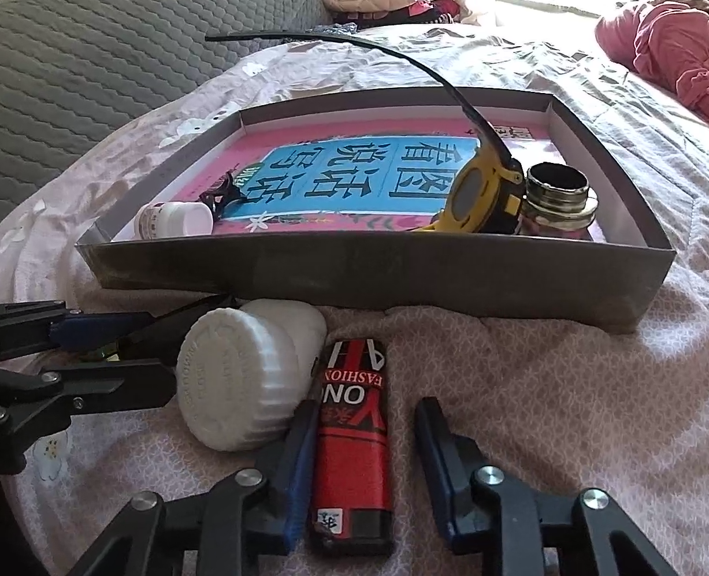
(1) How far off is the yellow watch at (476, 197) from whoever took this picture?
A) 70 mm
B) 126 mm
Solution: B
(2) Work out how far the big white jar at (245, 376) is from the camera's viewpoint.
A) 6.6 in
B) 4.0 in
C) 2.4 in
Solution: B
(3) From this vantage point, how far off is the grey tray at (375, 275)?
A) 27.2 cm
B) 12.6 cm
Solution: B
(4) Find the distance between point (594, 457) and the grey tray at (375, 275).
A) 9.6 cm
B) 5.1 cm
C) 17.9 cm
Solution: A
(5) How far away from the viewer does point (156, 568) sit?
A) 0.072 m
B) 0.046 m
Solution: B
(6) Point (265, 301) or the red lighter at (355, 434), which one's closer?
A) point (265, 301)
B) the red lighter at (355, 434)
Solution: B
